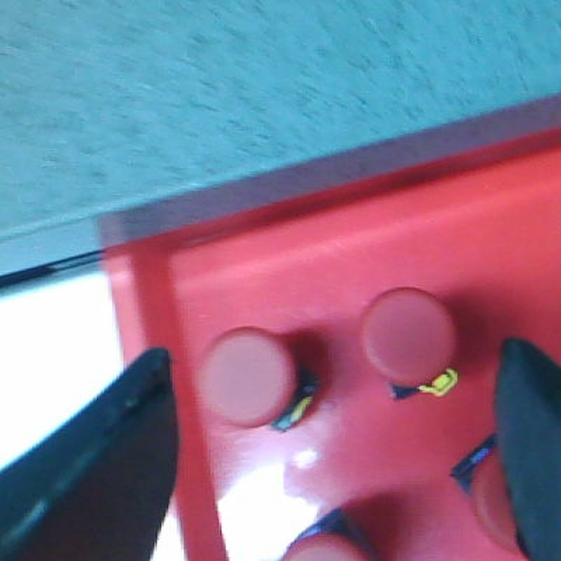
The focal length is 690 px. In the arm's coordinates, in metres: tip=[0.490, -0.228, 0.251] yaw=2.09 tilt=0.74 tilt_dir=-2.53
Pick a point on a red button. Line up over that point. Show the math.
Red button: pixel (410, 337)
Going straight down, the gripper lands at: (390, 453)
Error right in the image ≈ 0.012 m
Error up in the image ≈ 0.039 m
Image right, in the arm's axes = (cos(yaw), sin(yaw)) = (cos(2.09), sin(2.09)) = (-0.496, 0.868)
Image up, in the arm's axes = (-sin(yaw), cos(yaw)) = (-0.868, -0.496)
Move = error right × image right + error up × image up = 0.012 × (-0.496, 0.868) + 0.039 × (-0.868, -0.496) = (-0.040, -0.009) m
Goal = tip + move = (0.490, -0.228) + (-0.040, -0.009) = (0.450, -0.237) m
Length of the move = √((-0.040)² + (-0.009)²) = 0.041 m
Lined up to begin with (within 0.02 m)? 0.041 ≥ 0.02, so no
